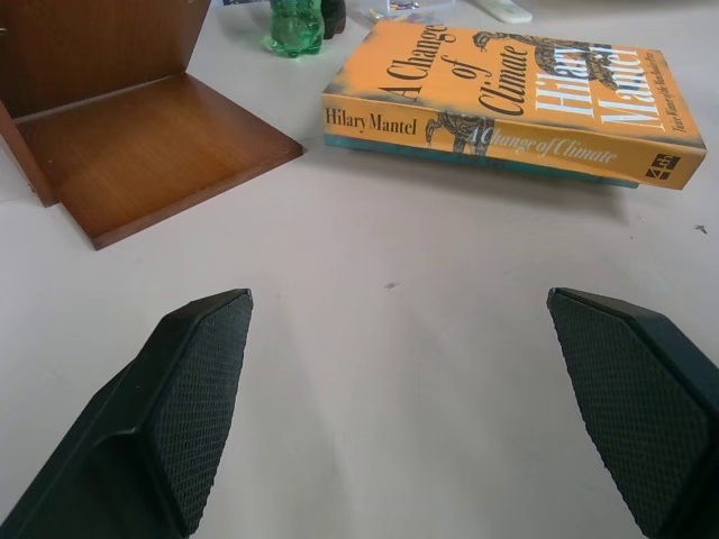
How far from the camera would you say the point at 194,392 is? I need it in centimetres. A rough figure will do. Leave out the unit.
7
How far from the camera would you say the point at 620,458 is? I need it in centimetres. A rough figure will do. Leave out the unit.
8
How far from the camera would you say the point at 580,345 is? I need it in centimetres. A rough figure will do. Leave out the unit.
9
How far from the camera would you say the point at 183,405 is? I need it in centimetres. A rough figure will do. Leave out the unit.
7
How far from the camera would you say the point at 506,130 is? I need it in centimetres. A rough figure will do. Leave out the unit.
27
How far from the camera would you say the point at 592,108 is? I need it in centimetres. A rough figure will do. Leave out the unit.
28
